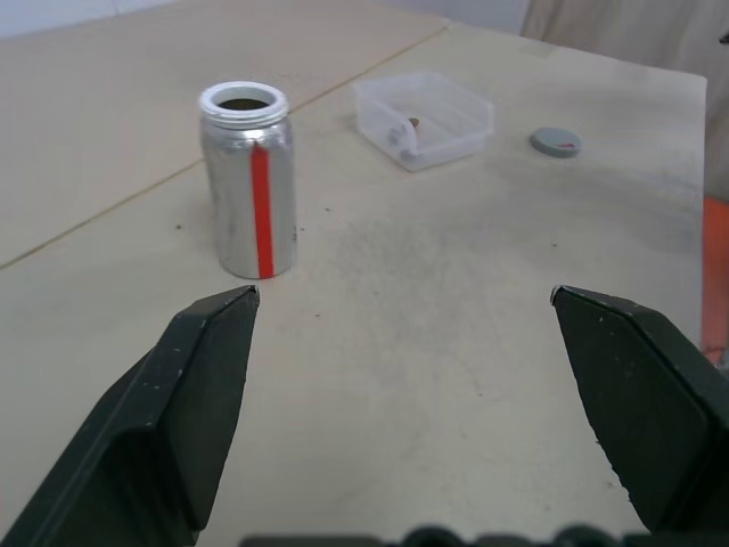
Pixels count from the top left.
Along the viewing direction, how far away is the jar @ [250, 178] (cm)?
24.3 cm.
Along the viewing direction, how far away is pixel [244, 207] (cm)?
25.4 cm.
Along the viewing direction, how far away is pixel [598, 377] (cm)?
8.4 cm.
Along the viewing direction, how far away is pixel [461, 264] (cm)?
31.9 cm.
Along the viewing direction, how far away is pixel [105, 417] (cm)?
6.0 cm.
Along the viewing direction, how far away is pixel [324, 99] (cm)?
49.6 cm.
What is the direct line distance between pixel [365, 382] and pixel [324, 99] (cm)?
36.1 cm.
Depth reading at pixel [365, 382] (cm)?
24.2 cm.
